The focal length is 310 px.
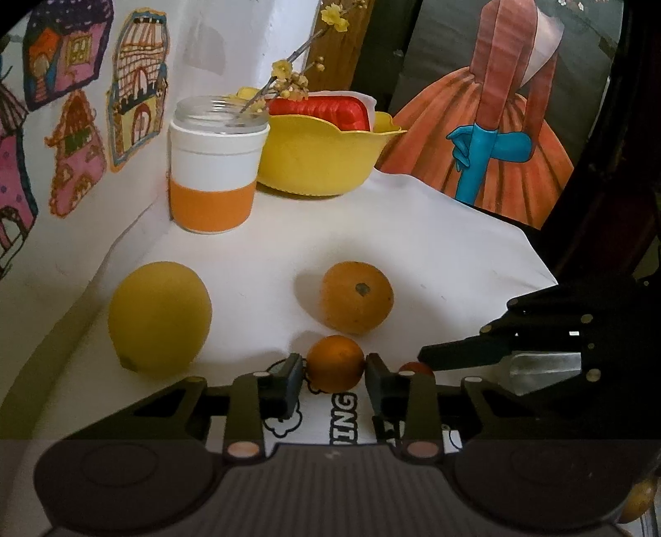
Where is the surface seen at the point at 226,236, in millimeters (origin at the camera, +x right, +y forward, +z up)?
(-92, 252, 43)

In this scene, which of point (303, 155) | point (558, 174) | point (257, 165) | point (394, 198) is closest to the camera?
point (257, 165)

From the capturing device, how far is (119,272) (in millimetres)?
180

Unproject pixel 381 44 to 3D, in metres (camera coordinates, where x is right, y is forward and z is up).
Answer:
(0.105, 0.503, 0.520)

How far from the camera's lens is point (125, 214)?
0.170 meters

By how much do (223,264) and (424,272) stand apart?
182mm

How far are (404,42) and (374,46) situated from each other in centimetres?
6.8

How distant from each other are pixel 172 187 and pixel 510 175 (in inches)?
31.77

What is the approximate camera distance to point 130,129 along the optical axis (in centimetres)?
14.2

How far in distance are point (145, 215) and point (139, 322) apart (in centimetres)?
13.3

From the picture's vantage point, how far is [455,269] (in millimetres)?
305

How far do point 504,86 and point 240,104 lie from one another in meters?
0.668

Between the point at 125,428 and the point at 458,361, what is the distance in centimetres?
16.9

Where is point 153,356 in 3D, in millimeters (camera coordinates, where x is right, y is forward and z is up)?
(-82, 121, -32)

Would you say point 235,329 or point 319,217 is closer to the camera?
point 235,329

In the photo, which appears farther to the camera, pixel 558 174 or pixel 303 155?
pixel 558 174

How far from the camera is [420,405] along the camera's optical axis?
8.0 centimetres

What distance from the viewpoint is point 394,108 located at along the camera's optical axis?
60.3cm

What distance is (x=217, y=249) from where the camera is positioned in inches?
9.33

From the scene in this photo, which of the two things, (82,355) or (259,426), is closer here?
(259,426)

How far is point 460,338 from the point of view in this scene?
22.7 cm

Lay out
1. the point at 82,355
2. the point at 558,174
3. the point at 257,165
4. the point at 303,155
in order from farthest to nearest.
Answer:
the point at 558,174 → the point at 303,155 → the point at 257,165 → the point at 82,355

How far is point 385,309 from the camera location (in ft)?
0.630
